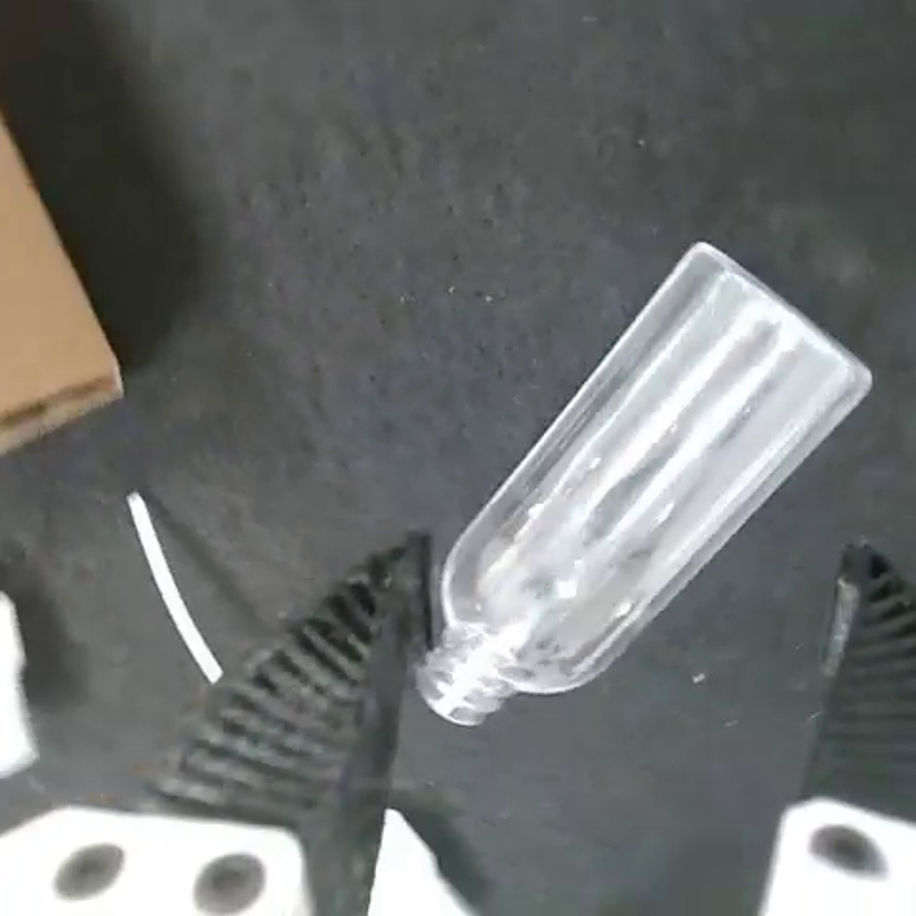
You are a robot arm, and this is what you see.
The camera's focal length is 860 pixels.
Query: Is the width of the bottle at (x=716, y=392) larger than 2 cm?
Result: yep
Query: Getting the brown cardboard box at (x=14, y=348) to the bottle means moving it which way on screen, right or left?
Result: right
